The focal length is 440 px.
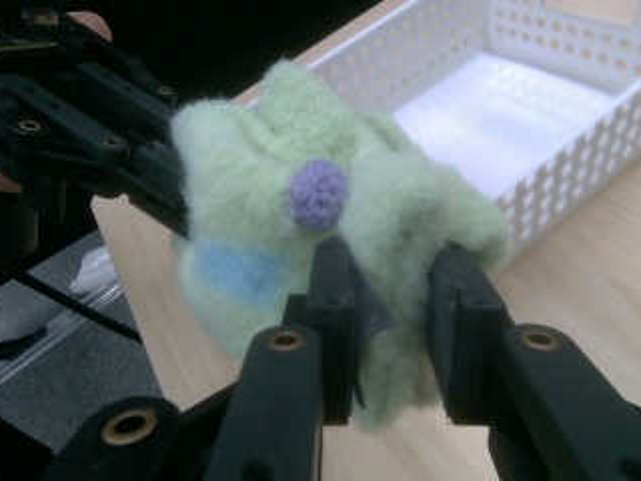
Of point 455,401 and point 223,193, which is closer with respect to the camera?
point 455,401

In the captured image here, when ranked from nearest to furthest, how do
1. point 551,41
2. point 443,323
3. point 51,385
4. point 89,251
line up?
1. point 443,323
2. point 551,41
3. point 51,385
4. point 89,251

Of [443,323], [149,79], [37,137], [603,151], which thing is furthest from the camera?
[603,151]

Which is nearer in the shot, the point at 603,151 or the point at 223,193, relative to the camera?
the point at 223,193

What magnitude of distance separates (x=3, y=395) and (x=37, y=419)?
0.177m

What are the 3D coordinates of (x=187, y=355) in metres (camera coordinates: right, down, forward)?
(-0.096, 0.083, 0.321)

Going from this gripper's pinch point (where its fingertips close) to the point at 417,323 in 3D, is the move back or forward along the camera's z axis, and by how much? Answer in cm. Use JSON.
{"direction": "back", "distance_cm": 1.9}

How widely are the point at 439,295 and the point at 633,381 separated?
0.195m

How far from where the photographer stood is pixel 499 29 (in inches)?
15.52

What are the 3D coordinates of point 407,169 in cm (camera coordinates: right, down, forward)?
(1.9, -1.6, 9.4)

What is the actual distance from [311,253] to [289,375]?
0.048 m

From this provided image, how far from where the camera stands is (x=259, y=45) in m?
1.106

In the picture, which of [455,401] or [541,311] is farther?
[541,311]

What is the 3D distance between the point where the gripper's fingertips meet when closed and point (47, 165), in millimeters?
110

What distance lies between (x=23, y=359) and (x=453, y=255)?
5.101 ft

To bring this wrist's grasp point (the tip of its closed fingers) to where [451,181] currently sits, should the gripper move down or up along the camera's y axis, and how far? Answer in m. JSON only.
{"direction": "up", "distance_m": 0.021}

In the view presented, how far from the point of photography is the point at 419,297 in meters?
0.093

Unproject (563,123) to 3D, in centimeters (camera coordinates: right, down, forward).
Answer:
(19.1, -9.2, 32.9)

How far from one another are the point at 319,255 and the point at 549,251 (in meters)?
0.230

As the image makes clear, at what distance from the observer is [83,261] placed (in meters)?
1.489

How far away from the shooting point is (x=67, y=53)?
0.175 meters

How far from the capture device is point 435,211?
9.3 centimetres

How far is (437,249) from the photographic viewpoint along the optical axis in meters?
0.094

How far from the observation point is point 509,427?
6.5 centimetres

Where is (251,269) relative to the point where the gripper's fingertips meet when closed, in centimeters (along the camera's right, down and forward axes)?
(-3.3, 0.1, 0.2)

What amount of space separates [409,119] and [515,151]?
105 mm

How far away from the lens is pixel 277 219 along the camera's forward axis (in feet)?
0.335
